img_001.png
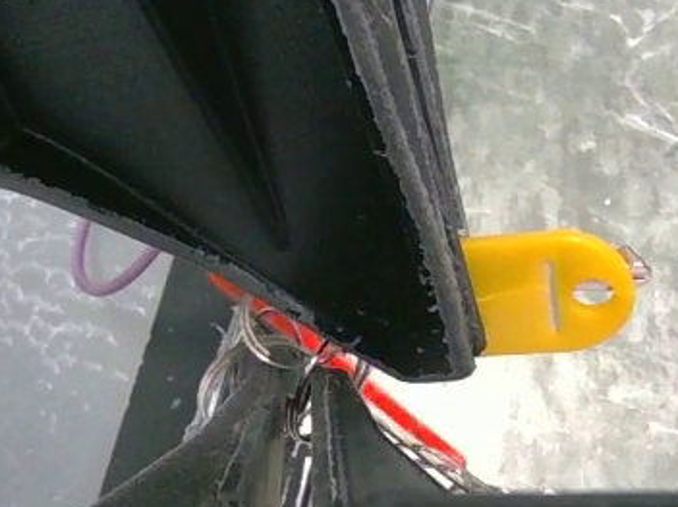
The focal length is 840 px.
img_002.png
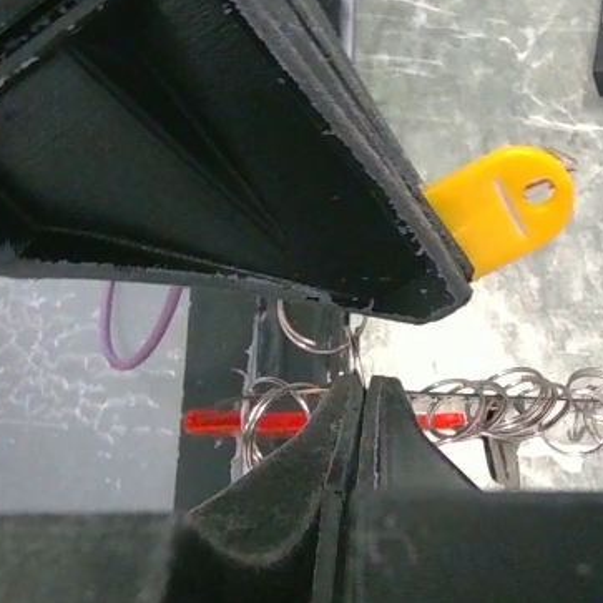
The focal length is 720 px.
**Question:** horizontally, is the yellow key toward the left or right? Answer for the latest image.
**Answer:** right

